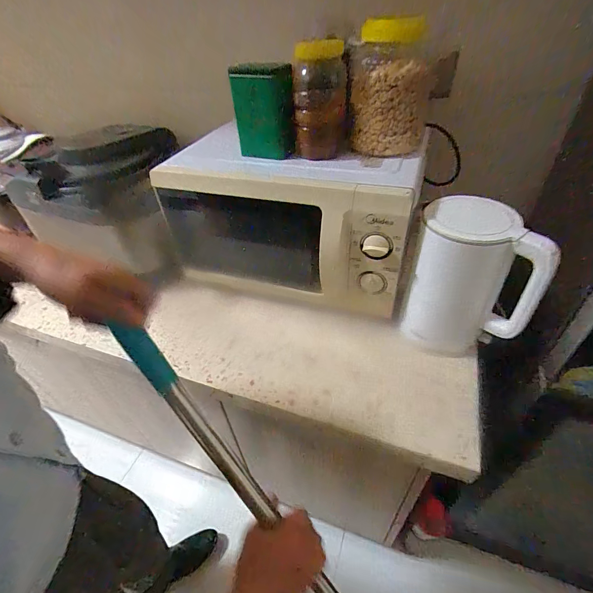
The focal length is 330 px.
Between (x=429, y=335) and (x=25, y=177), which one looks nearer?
(x=429, y=335)

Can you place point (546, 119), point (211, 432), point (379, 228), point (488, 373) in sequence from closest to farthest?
point (211, 432)
point (379, 228)
point (488, 373)
point (546, 119)

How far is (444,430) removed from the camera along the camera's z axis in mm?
492

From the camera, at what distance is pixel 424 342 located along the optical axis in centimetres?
59.2

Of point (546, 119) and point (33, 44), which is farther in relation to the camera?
point (33, 44)

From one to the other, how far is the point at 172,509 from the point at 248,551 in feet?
3.84

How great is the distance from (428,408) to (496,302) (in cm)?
19.4

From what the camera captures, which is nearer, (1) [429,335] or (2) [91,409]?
(1) [429,335]

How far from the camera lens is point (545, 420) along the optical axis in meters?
0.53

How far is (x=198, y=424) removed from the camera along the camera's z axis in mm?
371

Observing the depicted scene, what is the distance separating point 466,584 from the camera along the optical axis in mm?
911

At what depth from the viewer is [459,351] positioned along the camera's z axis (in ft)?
1.87

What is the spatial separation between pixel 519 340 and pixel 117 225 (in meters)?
0.76

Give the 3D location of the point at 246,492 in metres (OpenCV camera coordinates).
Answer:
(-0.059, 0.230, 0.391)

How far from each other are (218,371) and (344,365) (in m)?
0.22

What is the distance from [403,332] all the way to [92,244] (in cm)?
65.8

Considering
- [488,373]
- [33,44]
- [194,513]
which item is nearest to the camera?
[488,373]

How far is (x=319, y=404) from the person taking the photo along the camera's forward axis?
0.53 meters

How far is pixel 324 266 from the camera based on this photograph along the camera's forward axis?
585 mm

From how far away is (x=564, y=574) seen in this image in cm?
86.9

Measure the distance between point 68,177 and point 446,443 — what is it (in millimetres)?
859

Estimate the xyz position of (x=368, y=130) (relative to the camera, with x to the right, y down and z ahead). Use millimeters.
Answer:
(116, -268, 538)

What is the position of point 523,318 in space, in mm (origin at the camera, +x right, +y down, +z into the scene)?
(332, 32, 488)
